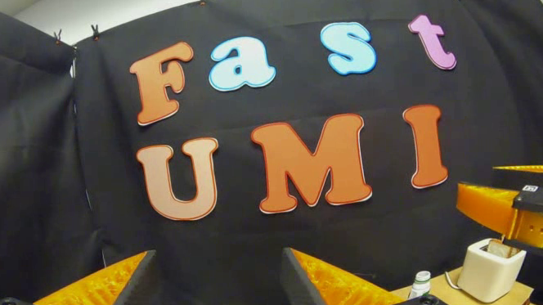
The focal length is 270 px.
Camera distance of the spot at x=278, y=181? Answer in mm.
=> 824
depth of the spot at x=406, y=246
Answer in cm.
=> 74.9
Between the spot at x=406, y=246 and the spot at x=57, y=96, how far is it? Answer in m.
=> 1.532
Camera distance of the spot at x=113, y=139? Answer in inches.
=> 37.2
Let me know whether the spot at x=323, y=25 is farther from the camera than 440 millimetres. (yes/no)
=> Yes
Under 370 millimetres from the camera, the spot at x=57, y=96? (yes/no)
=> No
